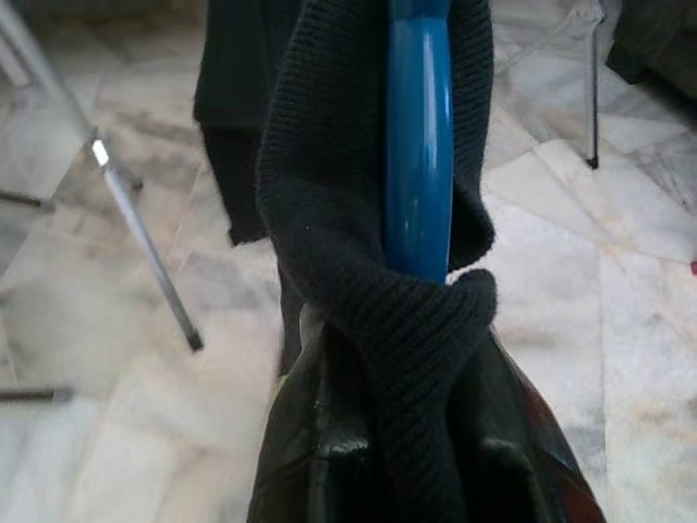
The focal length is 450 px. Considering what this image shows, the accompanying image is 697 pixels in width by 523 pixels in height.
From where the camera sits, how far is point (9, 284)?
867 millimetres

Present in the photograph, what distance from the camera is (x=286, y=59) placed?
3.25 inches

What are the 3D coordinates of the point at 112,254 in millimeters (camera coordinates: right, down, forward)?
(-506, -9, 921)

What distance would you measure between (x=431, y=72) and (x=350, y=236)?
0.103 feet

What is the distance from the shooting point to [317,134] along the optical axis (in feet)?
0.282

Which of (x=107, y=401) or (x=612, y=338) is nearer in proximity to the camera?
(x=107, y=401)

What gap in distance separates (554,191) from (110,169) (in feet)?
3.297

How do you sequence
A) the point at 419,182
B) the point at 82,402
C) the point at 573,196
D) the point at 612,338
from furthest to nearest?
the point at 573,196 → the point at 612,338 → the point at 82,402 → the point at 419,182

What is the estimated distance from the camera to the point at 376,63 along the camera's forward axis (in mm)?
83

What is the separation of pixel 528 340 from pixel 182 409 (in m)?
0.674

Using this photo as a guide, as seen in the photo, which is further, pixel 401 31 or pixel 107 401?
pixel 107 401

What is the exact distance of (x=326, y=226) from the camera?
78mm

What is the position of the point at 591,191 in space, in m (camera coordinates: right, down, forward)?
(0.624, -0.176, 1.139)

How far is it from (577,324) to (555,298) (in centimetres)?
6.9

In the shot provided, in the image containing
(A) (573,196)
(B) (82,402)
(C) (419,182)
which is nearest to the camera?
(C) (419,182)

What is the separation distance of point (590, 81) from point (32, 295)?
4.436 feet

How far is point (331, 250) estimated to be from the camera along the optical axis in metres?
0.070

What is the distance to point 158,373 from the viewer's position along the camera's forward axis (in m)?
0.798

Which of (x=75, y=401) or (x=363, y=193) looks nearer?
(x=363, y=193)

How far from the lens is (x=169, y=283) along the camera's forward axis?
0.774m

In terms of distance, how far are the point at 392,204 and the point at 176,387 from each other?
2.668 ft

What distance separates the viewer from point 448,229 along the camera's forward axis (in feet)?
0.256

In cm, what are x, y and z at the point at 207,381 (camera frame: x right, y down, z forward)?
(-26.3, 22.3, 79.4)
